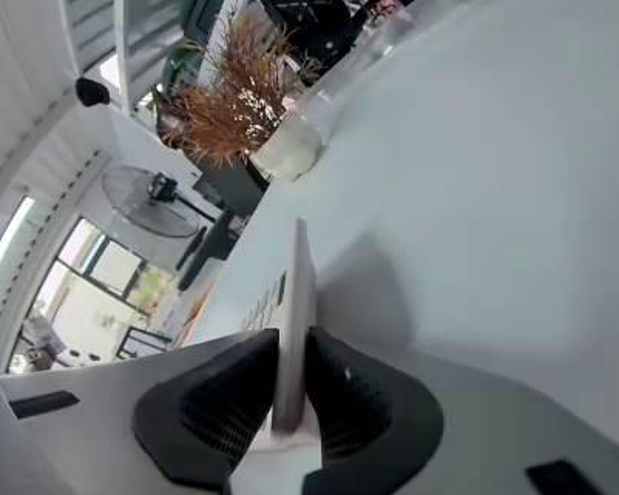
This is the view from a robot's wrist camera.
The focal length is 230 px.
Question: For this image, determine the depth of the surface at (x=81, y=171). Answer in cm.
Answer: Close to 274.6cm.

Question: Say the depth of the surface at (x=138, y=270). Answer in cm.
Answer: The surface at (x=138, y=270) sits about 346.5cm away.

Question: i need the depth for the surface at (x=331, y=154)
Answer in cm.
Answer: Roughly 31.7cm.

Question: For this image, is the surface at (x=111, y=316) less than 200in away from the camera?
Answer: Yes.

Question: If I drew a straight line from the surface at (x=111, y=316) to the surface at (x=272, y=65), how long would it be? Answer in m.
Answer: They're about 4.721m apart.

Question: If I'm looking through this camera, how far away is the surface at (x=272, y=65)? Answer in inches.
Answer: About 10.5in.

